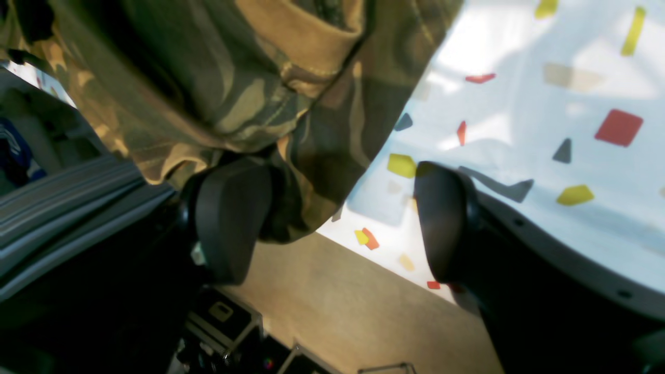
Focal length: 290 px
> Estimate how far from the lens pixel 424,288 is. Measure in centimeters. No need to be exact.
13
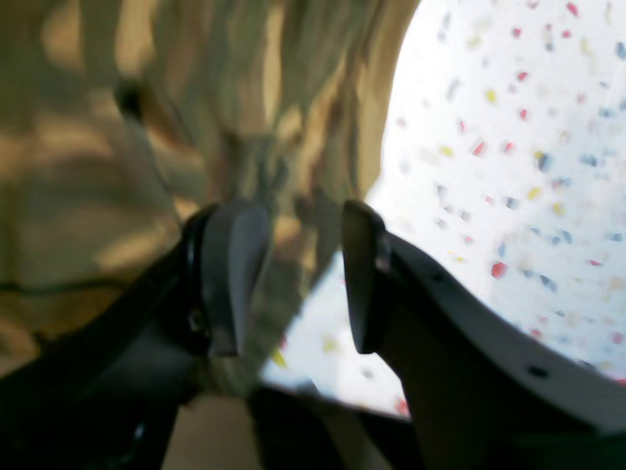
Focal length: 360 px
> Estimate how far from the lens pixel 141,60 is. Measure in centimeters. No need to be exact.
16
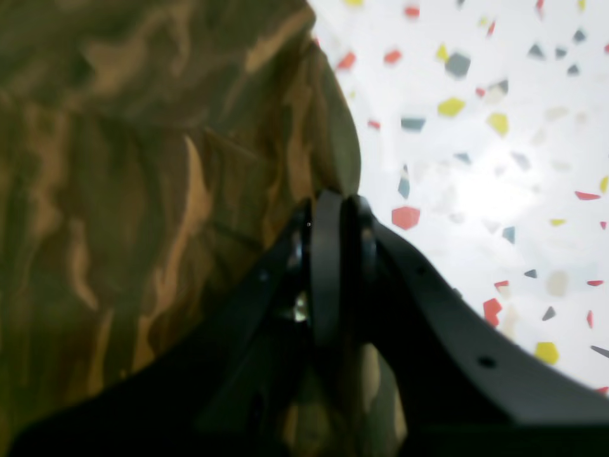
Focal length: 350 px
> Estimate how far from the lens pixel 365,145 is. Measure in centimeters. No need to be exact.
17
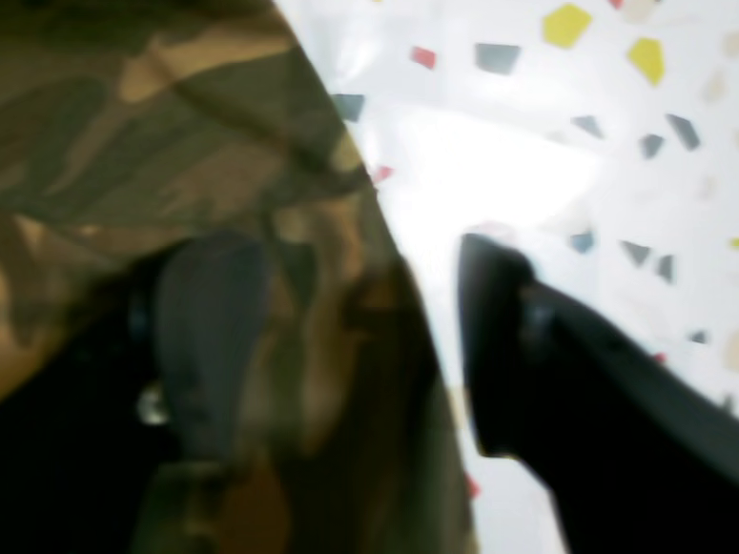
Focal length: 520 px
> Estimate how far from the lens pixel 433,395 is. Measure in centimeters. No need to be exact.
12
